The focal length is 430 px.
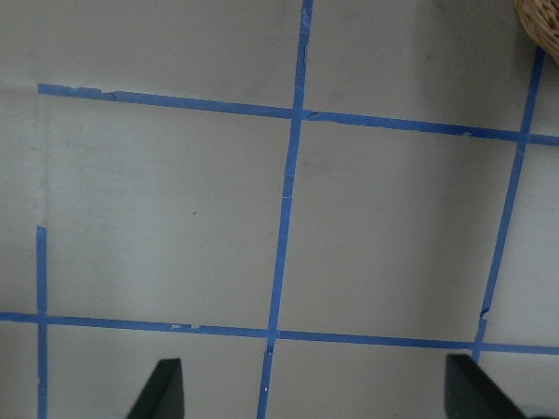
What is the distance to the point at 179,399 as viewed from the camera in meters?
0.141

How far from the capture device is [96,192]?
0.430m

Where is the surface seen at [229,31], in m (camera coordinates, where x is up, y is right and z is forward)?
(0.167, -0.047, 0.406)

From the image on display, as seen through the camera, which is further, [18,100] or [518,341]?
[518,341]

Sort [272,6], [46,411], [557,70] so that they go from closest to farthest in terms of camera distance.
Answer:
[272,6]
[557,70]
[46,411]

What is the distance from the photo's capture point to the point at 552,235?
468 millimetres

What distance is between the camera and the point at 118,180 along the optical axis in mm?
429

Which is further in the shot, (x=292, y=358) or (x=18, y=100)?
(x=292, y=358)

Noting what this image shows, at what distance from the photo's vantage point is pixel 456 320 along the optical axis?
0.483 m

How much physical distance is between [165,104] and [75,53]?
9.2 cm

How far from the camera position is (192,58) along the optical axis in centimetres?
40.9

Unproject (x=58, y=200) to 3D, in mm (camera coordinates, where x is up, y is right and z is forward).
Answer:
(9, -220, 430)

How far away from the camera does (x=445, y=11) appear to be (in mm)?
413

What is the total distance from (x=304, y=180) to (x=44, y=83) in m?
0.265

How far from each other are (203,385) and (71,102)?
326mm

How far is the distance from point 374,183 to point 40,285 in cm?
36.1

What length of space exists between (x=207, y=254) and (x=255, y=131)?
136 mm

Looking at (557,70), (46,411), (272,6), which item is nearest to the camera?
(272,6)

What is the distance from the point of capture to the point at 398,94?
0.427 m

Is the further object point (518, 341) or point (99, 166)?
point (518, 341)

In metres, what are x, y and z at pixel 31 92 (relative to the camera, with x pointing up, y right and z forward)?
(0.111, -0.234, 0.407)

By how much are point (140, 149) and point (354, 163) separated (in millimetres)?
213

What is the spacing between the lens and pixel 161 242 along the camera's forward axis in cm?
44.5
